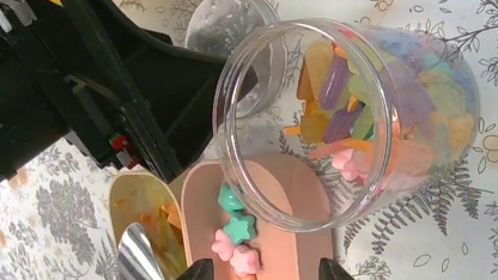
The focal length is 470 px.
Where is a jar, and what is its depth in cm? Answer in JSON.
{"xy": [377, 103], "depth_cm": 15.6}
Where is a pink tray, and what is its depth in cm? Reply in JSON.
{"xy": [284, 177], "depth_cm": 27.2}
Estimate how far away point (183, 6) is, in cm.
34.7
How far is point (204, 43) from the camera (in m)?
0.325
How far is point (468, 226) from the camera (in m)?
0.244
